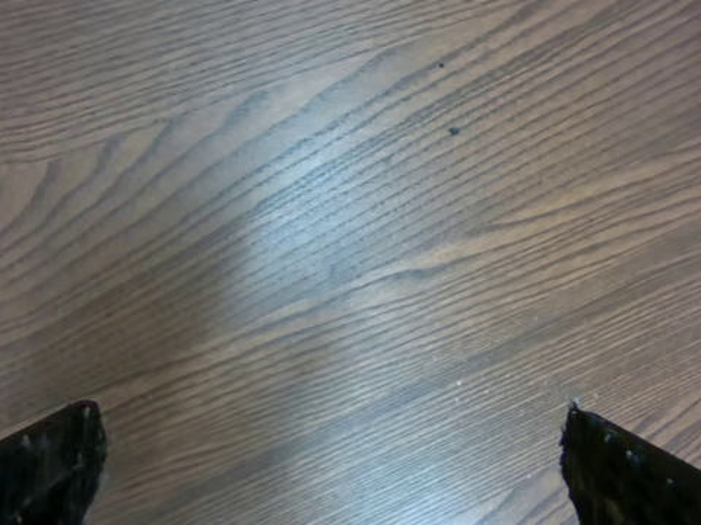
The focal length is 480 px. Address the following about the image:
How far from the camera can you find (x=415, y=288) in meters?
0.287

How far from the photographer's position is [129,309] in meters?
0.254

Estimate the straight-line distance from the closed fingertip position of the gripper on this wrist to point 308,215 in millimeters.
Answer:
189

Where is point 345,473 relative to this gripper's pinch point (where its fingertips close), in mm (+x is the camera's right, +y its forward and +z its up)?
(0, 186, -92)

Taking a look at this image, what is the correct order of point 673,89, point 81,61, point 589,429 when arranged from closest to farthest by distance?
point 589,429 → point 81,61 → point 673,89

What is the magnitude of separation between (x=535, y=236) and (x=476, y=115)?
85mm

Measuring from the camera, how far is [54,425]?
0.079m

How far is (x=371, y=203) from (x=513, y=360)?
0.135 metres

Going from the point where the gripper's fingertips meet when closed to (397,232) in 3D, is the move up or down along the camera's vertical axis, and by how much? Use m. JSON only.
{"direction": "up", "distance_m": 0.052}

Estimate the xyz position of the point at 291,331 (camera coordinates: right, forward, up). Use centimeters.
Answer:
(-3.4, 27.3, -4.0)

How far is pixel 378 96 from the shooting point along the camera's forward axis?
28.0 cm

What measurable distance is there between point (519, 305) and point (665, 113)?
16.7 cm

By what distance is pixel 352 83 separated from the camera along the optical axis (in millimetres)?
276

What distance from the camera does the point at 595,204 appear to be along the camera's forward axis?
12.25 inches

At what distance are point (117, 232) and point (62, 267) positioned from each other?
34 millimetres

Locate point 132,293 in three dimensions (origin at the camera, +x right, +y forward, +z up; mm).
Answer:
(-118, 254, -17)

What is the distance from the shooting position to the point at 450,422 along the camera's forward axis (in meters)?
0.294

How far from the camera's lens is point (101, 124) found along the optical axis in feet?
0.817

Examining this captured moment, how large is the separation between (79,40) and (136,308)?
0.145 m

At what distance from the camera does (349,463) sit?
282 millimetres

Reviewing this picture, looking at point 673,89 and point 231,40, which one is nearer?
point 231,40

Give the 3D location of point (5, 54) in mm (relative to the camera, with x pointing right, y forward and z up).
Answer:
(-178, 239, 107)

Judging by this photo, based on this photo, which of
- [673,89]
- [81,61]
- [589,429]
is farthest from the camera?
[673,89]

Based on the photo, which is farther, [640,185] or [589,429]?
[640,185]

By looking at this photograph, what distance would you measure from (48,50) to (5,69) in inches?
0.93

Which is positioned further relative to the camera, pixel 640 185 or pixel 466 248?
pixel 640 185

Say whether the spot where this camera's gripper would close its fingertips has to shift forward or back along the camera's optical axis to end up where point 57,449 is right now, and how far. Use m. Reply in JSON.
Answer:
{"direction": "back", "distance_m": 0.017}
